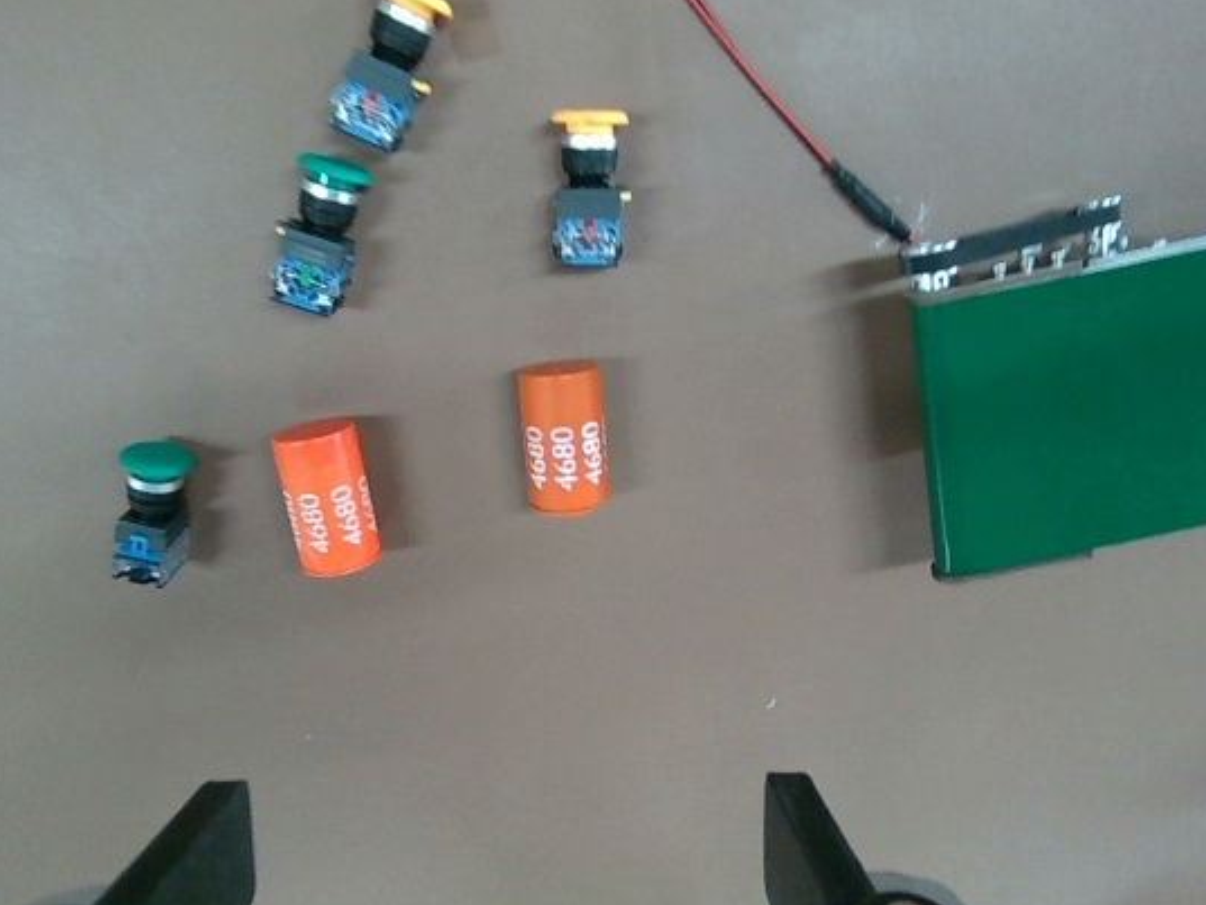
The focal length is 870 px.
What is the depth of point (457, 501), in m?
0.52
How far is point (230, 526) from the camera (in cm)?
52.6
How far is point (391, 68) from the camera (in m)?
0.43
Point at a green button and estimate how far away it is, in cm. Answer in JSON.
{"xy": [153, 459], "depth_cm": 48.0}
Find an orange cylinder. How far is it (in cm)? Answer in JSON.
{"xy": [320, 452], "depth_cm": 47.0}
